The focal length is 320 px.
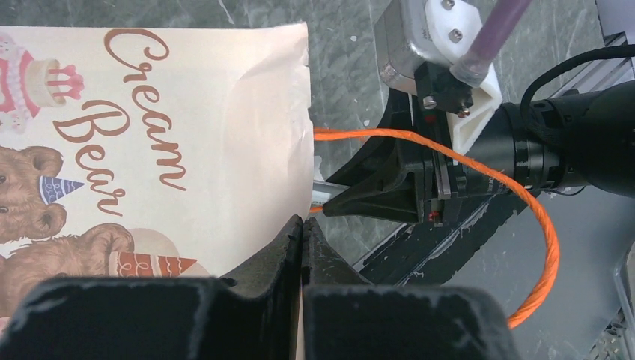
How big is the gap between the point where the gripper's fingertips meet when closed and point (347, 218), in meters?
0.233

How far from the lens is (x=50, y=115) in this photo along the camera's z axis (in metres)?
0.185

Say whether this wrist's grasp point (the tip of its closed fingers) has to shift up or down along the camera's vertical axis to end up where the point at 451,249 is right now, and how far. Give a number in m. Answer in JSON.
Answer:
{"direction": "down", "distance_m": 0.075}

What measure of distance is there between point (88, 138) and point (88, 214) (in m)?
0.046

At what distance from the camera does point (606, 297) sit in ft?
2.125

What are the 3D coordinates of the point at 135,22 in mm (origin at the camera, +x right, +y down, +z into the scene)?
(-154, -136, 273)

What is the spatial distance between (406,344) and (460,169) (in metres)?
0.163

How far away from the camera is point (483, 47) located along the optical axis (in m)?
0.121

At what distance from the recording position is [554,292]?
0.569 meters

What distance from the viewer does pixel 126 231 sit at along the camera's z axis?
0.643 ft

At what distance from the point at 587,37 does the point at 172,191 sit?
2.312ft

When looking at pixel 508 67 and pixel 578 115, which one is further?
pixel 508 67

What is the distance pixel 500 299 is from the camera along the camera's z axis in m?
0.500

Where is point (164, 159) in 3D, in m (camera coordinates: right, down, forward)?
(-0.092, -0.014, 0.194)

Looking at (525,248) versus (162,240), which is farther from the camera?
(525,248)

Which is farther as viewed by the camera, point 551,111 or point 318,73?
point 318,73

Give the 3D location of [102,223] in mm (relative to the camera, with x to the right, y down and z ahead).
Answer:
(-130, 25, 194)

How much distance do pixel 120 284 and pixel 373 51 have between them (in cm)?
38.6

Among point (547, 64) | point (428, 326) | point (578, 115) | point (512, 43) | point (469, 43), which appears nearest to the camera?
point (428, 326)

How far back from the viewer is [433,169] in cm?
17.7

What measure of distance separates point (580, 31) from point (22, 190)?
0.758m

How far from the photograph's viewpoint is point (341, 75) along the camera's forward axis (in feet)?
1.177

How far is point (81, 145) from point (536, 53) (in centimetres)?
59.8

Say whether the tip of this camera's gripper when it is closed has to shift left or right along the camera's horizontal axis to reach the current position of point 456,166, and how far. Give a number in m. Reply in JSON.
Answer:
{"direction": "right", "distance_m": 0.082}

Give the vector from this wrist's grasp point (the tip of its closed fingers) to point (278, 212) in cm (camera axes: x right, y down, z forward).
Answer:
(-1.4, -0.2, 1.9)

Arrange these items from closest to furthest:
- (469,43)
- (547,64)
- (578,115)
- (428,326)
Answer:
(428,326) → (469,43) → (578,115) → (547,64)

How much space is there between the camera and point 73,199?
0.192m
